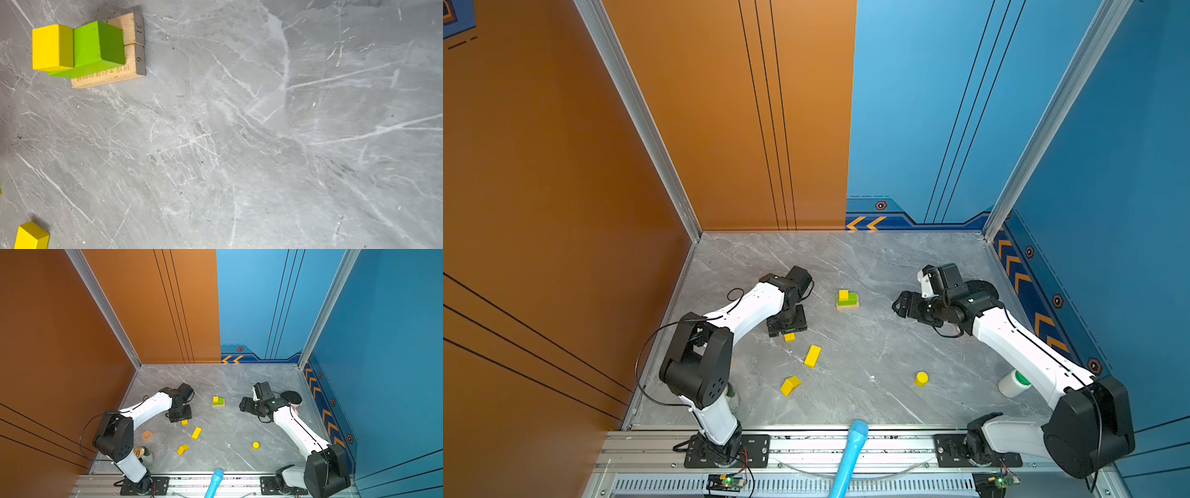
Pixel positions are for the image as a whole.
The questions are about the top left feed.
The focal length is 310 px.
* **required jaw opening for the top cube at (52, 47) (centimetres):** 3.3
